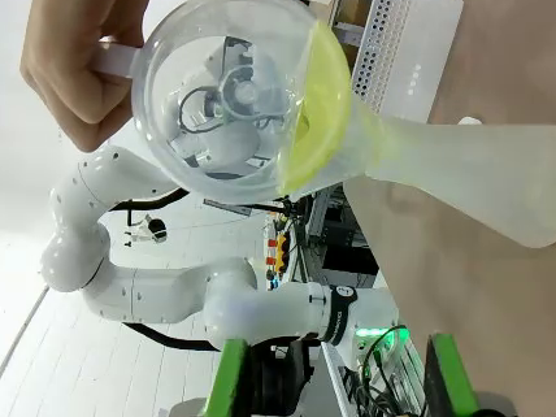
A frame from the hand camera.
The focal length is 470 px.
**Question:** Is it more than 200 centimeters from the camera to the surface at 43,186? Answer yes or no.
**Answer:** Yes.

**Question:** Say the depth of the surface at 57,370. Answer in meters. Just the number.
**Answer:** 2.481

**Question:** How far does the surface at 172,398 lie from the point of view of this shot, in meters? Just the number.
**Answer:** 2.606

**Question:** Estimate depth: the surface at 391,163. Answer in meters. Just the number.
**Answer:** 0.311

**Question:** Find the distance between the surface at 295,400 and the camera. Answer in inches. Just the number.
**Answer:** 99.7

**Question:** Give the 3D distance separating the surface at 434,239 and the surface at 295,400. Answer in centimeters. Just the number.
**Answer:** 223.9

